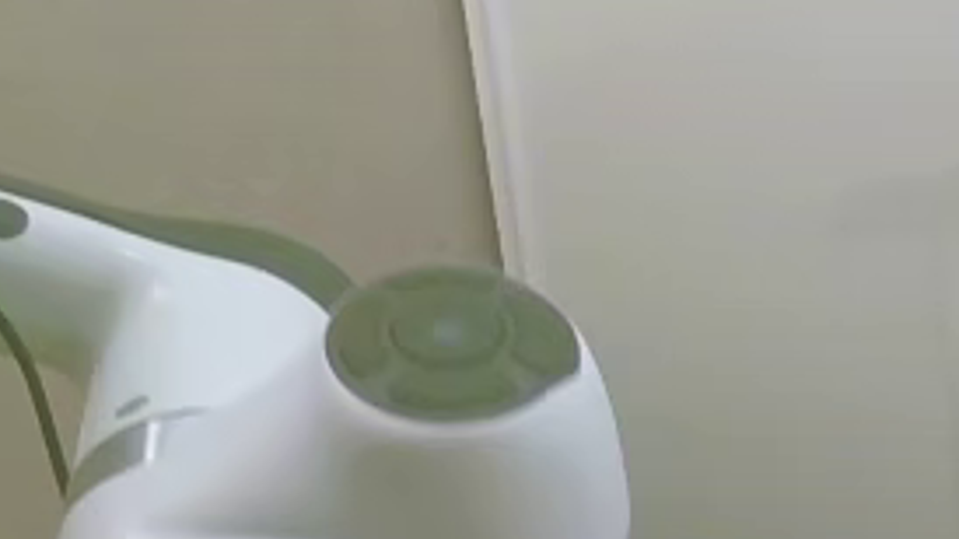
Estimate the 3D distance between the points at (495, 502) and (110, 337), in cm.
16.8
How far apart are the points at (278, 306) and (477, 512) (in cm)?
13.0
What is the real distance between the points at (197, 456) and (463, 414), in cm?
8.6
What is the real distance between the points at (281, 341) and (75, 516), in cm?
8.5
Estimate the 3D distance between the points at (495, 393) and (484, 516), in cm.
3.6
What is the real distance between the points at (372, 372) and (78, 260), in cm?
13.9
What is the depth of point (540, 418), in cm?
38.4
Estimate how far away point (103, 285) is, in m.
0.46
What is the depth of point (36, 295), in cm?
45.3
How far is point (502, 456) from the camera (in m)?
0.38
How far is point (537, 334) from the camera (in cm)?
39.6
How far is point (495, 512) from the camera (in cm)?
38.5
